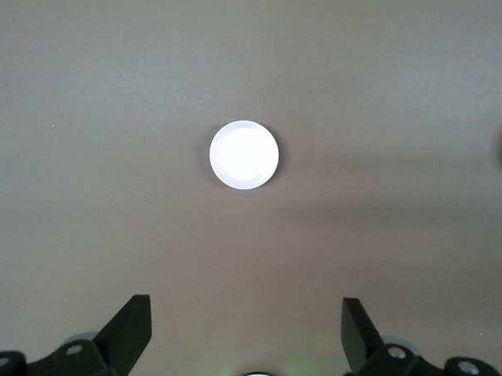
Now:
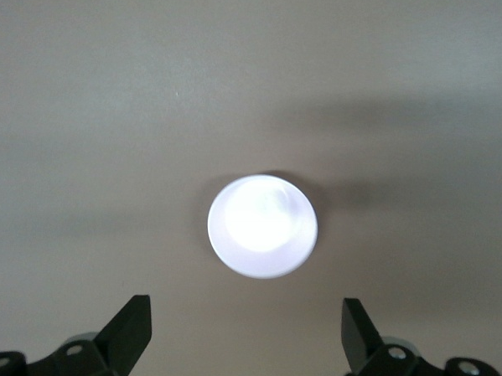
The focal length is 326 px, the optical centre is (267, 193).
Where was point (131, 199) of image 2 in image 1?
[159, 138]
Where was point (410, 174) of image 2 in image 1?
[341, 135]
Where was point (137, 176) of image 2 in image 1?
[165, 123]
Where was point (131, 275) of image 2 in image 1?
[152, 192]
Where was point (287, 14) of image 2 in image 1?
[270, 29]
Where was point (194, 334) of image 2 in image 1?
[191, 239]
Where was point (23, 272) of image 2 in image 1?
[77, 185]
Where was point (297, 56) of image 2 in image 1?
[274, 55]
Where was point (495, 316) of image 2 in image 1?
[395, 237]
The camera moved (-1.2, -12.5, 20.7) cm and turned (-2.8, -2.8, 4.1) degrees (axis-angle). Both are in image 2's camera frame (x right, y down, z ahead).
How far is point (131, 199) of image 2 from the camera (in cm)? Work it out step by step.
Same point in image 1: (159, 138)
Lens distortion: small
Corrected for the turn = (159, 138) rotated by (2.8, 2.8, -4.1) degrees = (171, 130)
Shift in y = 130 - 199 = -69 px
Pixels from centre = 130 - 193 = -63 px
Depth = (focal length × move down - pixels from centre × move ahead) / shift = (326 × (-12.5) - (-63) × 20.7) / (-69) = (-4075 - (-1304.1)) / (-69) = -2770.9 / (-69) = 40.2 cm
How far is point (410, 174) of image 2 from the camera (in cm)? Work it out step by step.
Same point in image 1: (341, 135)
Lens distortion: small
Corrected for the turn = (341, 135) rotated by (2.8, 2.8, -4.1) degrees = (354, 112)
Shift in y = 112 - 174 = -62 px
Pixels from centre = 112 - 193 = -81 px
Depth = (focal length × move down - pixels from centre × move ahead) / shift = (326 × (-12.5) - (-81) × 20.7) / (-62) = (-4075 - (-1676.7)) / (-62) = -2398.3 / (-62) = 38.7 cm
